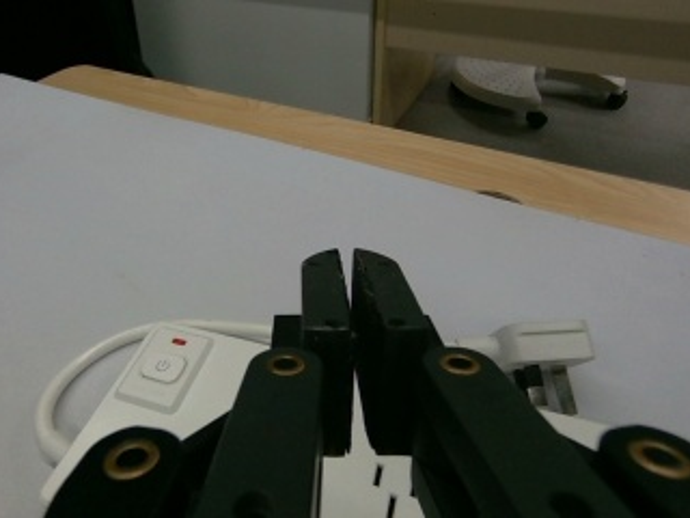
- For this image, determine the depth of the surface at 503,307. [cm]
- 25.7cm
- Tell me which of the surface at 1,262 and the surface at 128,393 is more distant from the lens.
- the surface at 1,262
- what is distance of the surface at 313,201 to the camera
[cm]
- 32.5cm
- Find the distance between the surface at 503,307 and the surface at 339,482. [cm]
- 13.7cm
- checking depth order, the surface at 339,482 or the surface at 35,162 nearer the camera?
- the surface at 339,482
